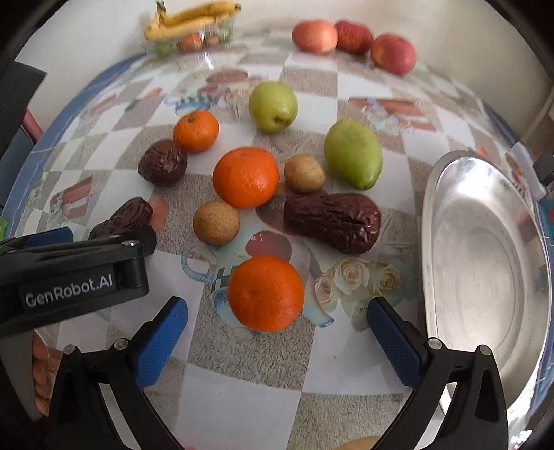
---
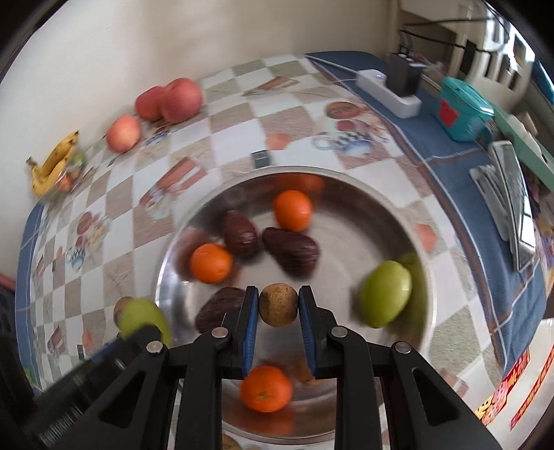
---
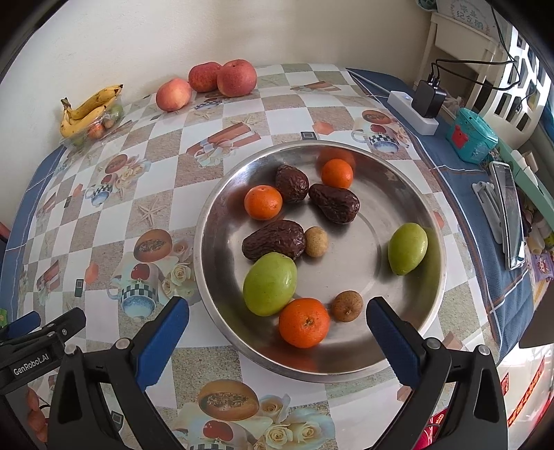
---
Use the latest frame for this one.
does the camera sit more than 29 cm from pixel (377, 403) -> no
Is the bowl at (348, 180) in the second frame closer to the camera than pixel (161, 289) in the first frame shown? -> no
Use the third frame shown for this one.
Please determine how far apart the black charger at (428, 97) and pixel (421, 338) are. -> approx. 38.5 cm
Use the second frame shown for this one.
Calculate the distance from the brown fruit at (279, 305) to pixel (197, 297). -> approx. 10.5 cm
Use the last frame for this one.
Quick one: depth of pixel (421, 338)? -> approx. 6.4 cm
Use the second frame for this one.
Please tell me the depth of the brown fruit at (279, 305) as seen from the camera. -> approx. 11.5 cm
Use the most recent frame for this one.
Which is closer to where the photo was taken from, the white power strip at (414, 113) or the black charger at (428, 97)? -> the black charger
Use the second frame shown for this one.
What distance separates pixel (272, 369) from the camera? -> approx. 14.1 cm
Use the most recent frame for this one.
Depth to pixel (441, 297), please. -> approx. 14.0 cm
